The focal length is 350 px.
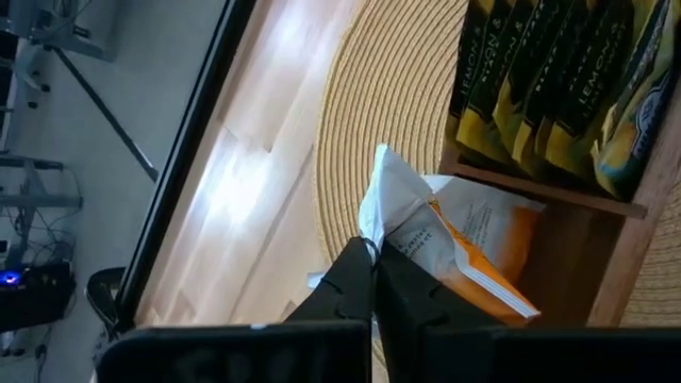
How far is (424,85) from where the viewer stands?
21.5cm

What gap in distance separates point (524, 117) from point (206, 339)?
10.9 cm

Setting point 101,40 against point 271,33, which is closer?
point 271,33

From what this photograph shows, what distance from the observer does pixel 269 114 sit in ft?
0.975

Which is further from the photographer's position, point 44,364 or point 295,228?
point 44,364

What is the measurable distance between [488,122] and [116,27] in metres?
3.098

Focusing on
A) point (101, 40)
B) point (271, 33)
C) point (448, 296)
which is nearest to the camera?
point (448, 296)

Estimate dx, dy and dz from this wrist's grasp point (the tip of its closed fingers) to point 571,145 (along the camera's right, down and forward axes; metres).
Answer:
(0.064, -0.035, 0.001)

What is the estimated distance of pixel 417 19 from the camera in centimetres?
22.0

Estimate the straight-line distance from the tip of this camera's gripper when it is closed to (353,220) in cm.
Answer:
13.2

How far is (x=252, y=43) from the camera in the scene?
0.314 metres

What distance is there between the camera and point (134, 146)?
2235 mm

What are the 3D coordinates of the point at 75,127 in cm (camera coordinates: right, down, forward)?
(-223.5, -56.5, 283.8)

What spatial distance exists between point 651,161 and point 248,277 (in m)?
0.280

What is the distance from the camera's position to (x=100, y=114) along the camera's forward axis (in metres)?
2.555

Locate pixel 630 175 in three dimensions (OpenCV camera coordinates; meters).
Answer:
(0.101, -0.007, 0.120)

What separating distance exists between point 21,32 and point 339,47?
2.881 metres

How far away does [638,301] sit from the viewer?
0.153 metres

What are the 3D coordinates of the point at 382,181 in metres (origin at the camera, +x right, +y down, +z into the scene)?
(0.011, -0.004, 0.094)

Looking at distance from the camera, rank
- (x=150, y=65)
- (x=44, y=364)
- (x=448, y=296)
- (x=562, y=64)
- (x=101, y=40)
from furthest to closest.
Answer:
(x=44, y=364) > (x=101, y=40) > (x=150, y=65) > (x=562, y=64) > (x=448, y=296)

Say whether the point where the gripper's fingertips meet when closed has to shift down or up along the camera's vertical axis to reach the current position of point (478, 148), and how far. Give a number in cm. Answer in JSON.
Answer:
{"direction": "up", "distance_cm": 3.6}

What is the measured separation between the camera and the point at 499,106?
0.360 feet

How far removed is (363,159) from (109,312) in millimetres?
375

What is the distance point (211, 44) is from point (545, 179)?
30.7 centimetres

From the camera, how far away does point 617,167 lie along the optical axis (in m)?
0.118

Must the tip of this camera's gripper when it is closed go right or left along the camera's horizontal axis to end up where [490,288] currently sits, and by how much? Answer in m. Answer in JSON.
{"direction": "right", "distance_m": 0.027}

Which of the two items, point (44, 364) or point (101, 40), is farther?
point (44, 364)
